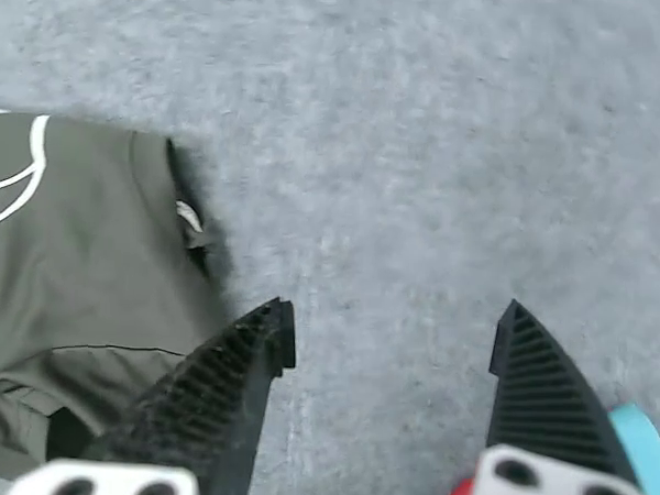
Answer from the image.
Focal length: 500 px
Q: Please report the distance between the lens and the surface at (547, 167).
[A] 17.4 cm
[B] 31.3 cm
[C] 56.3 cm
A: B
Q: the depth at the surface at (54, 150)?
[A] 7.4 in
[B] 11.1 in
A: B
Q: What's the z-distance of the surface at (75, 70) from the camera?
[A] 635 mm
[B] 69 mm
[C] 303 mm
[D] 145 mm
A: C
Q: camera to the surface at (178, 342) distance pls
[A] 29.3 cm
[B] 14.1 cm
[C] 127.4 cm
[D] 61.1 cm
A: A
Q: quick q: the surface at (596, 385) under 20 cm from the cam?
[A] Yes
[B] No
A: B
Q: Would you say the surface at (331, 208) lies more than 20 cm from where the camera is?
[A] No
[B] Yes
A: B
